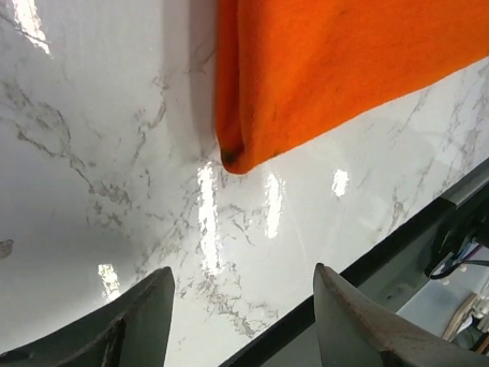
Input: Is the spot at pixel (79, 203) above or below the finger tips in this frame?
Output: In the frame, the spot at pixel (79, 203) is above the finger tips.
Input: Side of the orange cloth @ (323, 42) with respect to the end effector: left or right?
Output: Looks like right.
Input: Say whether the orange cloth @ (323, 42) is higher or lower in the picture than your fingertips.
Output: In the picture, the orange cloth @ (323, 42) appears higher than the fingertips.
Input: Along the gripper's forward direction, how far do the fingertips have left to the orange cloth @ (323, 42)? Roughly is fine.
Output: The orange cloth @ (323, 42) is 5 cm ahead.
